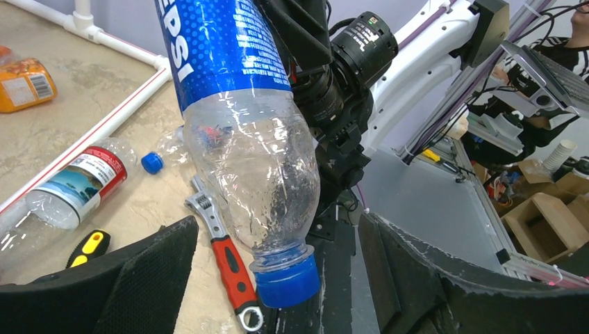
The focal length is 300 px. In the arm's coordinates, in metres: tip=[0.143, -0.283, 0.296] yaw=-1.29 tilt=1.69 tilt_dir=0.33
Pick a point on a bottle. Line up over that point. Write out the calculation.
Bottle: at (248, 140)
Spot straight below the gripper: (283, 217)
Gap right in the picture ≈ -0.028 m
Gap up in the picture ≈ 0.003 m
Picture right, in the arm's axes = (cos(yaw), sin(yaw)) = (cos(-1.29), sin(-1.29)) = (0.277, -0.961)
Picture up, in the arm's axes = (-sin(yaw), cos(yaw)) = (0.961, 0.277)
Move = gap right × picture right + gap up × picture up = -0.028 × (0.277, -0.961) + 0.003 × (0.961, 0.277) = (-0.005, 0.028) m
New position = tip + move = (0.143, -0.283) + (-0.005, 0.028) = (0.138, -0.255) m
Length of the move = √((-0.005)² + 0.028²) = 0.028 m
Lined up before the move (within 0.02 m)? 0.028 ≥ 0.02, so no
